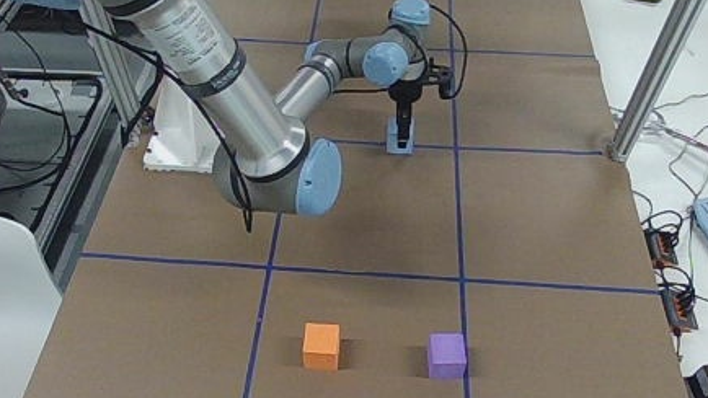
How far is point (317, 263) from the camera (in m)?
1.257
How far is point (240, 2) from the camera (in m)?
1.827
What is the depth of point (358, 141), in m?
1.466
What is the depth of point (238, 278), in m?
1.232
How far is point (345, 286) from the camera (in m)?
1.222
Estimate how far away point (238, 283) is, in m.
1.227
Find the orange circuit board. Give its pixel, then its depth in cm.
(679, 304), 127.7 cm
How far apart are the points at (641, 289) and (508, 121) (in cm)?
55.2
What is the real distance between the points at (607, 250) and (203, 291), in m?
0.849
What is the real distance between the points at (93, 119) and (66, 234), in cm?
54.5
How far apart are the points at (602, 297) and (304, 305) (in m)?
0.598
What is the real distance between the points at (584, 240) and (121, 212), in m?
1.015
